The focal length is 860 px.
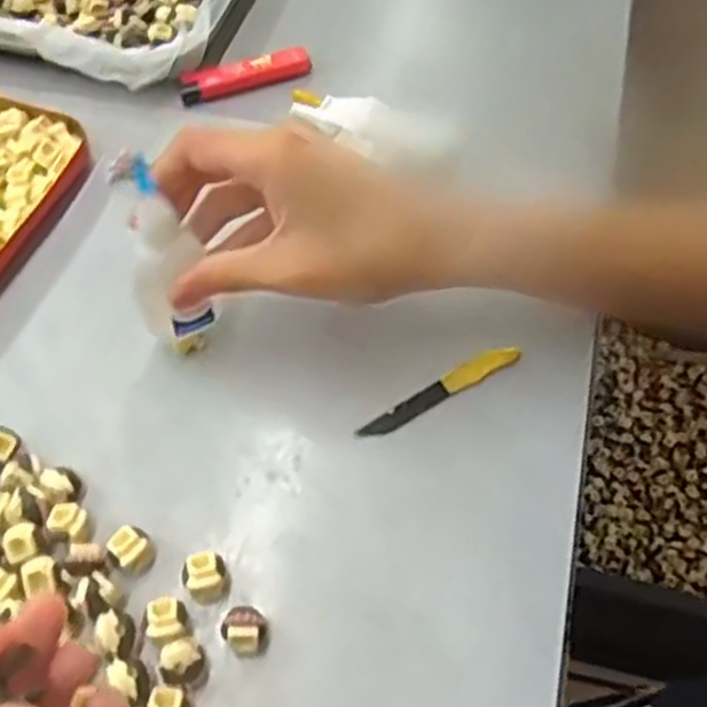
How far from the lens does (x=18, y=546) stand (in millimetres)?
332

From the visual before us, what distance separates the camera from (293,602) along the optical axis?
0.33m

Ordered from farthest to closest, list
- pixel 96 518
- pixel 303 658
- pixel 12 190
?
pixel 12 190
pixel 96 518
pixel 303 658

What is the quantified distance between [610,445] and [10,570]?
2.683ft

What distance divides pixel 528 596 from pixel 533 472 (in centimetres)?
5.2

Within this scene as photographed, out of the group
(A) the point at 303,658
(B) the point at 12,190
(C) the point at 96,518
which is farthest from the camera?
(B) the point at 12,190

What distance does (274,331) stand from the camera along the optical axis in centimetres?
40.5

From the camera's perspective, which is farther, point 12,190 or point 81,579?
point 12,190

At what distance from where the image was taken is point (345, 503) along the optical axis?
0.35 meters

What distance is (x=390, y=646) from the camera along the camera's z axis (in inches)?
12.75

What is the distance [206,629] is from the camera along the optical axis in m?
0.33

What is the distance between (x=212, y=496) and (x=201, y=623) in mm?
52

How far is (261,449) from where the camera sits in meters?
0.37

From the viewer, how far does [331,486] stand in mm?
355

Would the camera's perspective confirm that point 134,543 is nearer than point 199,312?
Yes

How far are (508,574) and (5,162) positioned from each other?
12.99 inches

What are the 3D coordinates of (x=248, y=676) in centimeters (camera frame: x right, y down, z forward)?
(-3.9, 11.7, 31.8)

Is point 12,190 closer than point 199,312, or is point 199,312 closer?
point 199,312

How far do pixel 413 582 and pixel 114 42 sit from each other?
14.03 inches

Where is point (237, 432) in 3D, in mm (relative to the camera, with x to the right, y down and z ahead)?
(-51, 34, 374)

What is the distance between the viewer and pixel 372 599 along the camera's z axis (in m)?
0.33

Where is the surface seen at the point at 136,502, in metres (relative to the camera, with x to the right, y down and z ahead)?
(-0.090, 0.062, 0.356)

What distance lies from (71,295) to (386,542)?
19.2 centimetres
